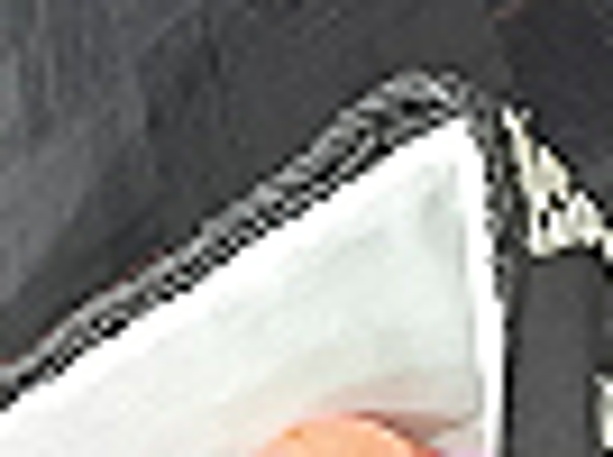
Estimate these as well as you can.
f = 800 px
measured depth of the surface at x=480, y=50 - 96.3 cm
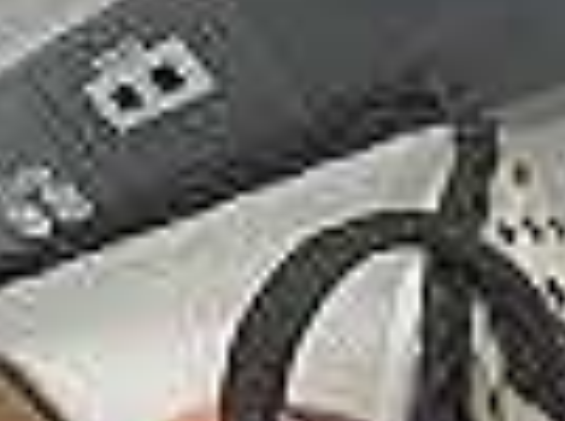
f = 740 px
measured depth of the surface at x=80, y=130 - 38.8 cm
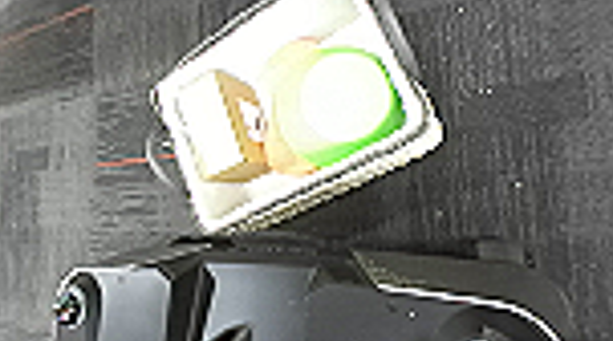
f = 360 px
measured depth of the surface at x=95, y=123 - 93.9 cm
